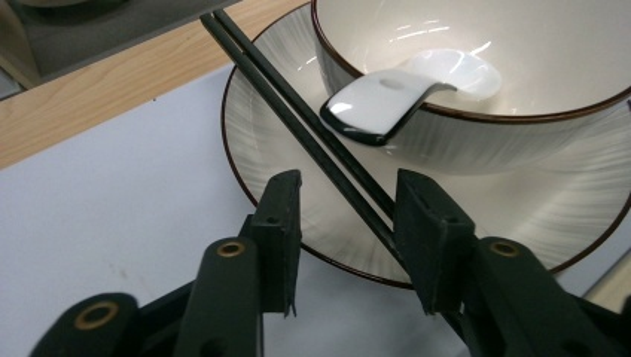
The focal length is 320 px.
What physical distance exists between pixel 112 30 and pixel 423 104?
153.1cm

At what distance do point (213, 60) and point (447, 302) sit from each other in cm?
23.4

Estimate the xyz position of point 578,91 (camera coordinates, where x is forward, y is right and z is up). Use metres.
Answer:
(0.122, 0.101, 0.033)

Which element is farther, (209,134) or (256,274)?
(209,134)

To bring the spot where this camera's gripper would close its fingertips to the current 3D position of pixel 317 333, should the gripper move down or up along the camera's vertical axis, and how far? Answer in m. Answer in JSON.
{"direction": "down", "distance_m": 0.054}

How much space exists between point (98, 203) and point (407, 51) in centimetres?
17.0

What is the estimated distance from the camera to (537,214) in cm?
13.3

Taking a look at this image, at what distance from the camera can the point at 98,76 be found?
24.3 centimetres

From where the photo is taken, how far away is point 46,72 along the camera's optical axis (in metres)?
1.153

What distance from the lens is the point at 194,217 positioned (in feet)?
0.506

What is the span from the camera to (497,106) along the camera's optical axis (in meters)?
0.147

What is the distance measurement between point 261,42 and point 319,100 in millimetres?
44

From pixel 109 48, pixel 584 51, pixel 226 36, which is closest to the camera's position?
pixel 584 51

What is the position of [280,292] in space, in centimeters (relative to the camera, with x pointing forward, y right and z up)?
(7.6, -0.8, -2.7)

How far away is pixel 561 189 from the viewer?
0.136 meters

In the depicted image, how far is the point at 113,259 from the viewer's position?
14.6 centimetres

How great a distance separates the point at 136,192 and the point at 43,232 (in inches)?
1.79

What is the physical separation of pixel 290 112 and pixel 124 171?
0.331 ft

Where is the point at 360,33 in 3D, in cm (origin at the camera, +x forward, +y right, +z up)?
(14.0, 2.0, 6.3)

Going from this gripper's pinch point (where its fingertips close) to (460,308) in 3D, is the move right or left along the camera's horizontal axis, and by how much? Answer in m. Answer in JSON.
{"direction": "right", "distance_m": 0.024}

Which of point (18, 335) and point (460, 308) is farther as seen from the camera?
point (18, 335)

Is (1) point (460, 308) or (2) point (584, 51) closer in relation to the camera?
(1) point (460, 308)

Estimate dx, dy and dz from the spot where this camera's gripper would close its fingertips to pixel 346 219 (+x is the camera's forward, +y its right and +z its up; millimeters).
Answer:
(22, 3, -11)

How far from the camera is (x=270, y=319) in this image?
0.423ft

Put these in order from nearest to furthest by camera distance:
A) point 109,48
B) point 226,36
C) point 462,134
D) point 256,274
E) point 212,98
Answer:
point 256,274 < point 462,134 < point 226,36 < point 212,98 < point 109,48

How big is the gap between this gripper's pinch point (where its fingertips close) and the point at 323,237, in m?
0.021

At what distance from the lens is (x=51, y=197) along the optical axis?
0.165m
